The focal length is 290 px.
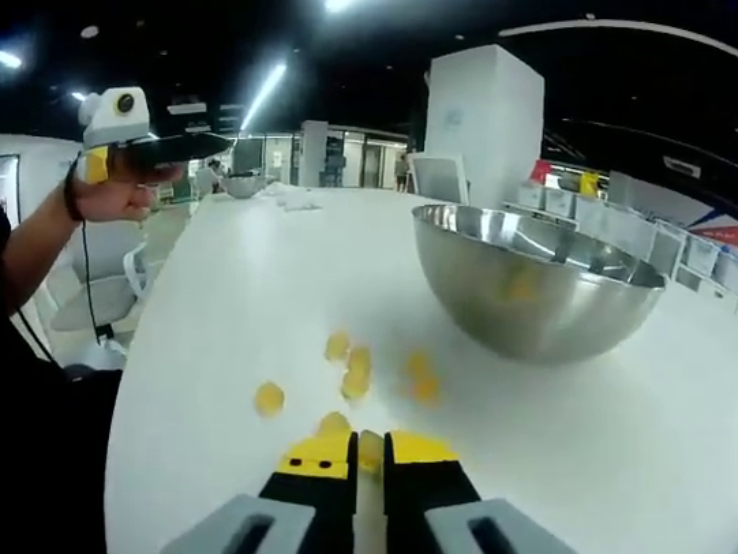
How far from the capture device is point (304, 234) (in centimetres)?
50.6

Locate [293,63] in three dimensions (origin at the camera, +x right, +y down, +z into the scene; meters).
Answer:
(-1.160, -3.319, 3.433)

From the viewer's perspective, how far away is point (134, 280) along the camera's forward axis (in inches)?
36.52

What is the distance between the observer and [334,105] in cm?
513.0

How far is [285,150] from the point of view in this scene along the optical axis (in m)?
5.95

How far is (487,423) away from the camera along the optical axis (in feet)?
0.42

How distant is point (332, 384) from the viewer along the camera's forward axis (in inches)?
6.09

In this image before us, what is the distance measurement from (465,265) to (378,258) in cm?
25.4

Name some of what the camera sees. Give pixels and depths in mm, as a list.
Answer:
- white table (250, 280): 289 mm
- stainless steel bowl (538, 287): 110 mm

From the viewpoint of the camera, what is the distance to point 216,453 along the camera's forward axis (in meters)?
0.10

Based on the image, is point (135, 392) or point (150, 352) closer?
point (135, 392)

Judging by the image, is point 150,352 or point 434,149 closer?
point 150,352

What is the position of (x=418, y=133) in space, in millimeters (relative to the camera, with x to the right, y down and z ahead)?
(681, -2045, 3671)

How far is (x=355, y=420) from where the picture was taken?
129 mm

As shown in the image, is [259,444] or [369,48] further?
[369,48]

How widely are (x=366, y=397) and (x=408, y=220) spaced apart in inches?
24.55

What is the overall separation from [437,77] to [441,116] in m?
0.61

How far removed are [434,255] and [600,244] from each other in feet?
0.59
